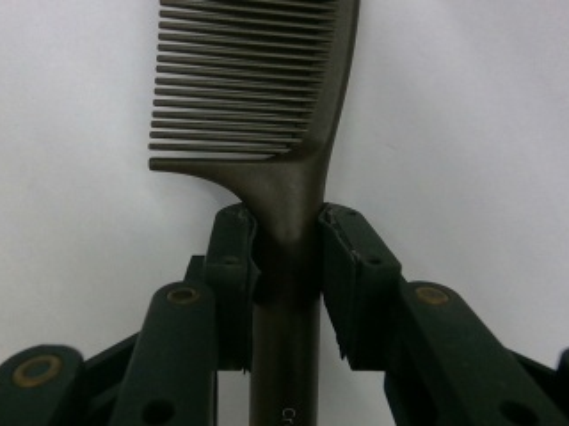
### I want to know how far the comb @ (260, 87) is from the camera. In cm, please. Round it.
It's 9 centimeters away.

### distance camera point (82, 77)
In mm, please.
Its depth is about 101 millimeters.

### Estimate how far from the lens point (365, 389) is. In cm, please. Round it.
13 centimeters, roughly.

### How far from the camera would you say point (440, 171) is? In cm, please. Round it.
Depth: 12 centimeters.

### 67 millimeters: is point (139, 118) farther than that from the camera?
Yes

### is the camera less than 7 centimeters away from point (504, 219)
No

